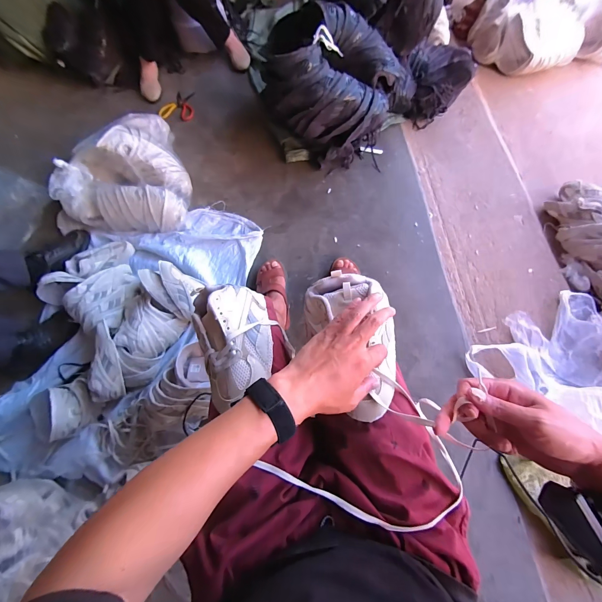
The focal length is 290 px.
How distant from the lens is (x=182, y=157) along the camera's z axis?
1.111m

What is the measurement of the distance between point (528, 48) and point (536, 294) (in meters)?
1.035

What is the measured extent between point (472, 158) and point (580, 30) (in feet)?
2.364

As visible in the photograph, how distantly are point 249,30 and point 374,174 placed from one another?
91.9 centimetres

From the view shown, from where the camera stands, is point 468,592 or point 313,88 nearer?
point 468,592

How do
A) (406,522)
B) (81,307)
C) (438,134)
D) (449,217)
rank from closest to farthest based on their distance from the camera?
1. (406,522)
2. (81,307)
3. (449,217)
4. (438,134)

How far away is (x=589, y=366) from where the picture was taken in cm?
78.1

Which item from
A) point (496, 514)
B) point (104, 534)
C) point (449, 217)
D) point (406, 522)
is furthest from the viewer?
point (449, 217)

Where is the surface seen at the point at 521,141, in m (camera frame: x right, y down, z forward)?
(0.955, -0.690, 1.241)

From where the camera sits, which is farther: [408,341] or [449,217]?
[449,217]

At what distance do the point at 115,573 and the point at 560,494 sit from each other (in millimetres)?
386

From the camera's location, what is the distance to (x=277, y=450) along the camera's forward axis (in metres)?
0.415

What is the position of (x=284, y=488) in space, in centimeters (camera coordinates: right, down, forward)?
(-2.2, 25.7, 39.2)

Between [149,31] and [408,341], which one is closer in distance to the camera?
[408,341]

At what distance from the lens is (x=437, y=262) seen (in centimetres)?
96.3

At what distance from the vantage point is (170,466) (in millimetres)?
246

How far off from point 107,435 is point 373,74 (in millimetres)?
1313

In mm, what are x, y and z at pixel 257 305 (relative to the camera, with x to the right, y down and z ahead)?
(-68, 8, 456)

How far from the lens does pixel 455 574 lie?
35.2 centimetres

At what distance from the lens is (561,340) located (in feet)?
2.793

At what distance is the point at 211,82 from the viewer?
49.32 inches

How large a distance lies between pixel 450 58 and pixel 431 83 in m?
0.123

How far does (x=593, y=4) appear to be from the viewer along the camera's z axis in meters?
1.146
